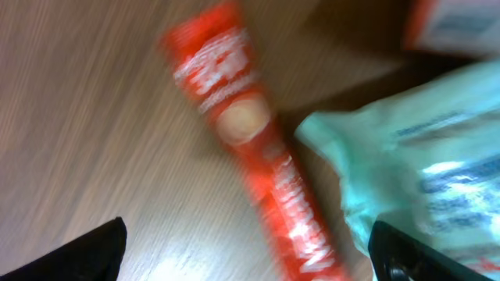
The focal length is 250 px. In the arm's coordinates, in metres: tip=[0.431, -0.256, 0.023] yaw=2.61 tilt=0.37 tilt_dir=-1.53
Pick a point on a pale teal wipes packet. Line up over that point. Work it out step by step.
Pale teal wipes packet: pixel (410, 149)
Spot straight below the gripper: (256, 211)
Gap right in the image ≈ 0.054 m
Gap up in the image ≈ 0.033 m
Image right, in the arm's axes = (cos(yaw), sin(yaw)) = (cos(2.61), sin(2.61)) = (-0.862, 0.507)
Image up, in the arm's axes = (-sin(yaw), cos(yaw)) = (-0.507, -0.862)
Move = gap right · image right + gap up · image up = 0.054 · (-0.862, 0.507) + 0.033 · (-0.507, -0.862) = (-0.063, -0.001) m
Target = tip + move = (0.431, -0.256) + (-0.063, -0.001) = (0.368, -0.257) m
Length of the move = √((-0.063)² + (-0.001)²) = 0.063 m
Lined up before the move (within 0.02 m)? 0.063 ≥ 0.02, so no
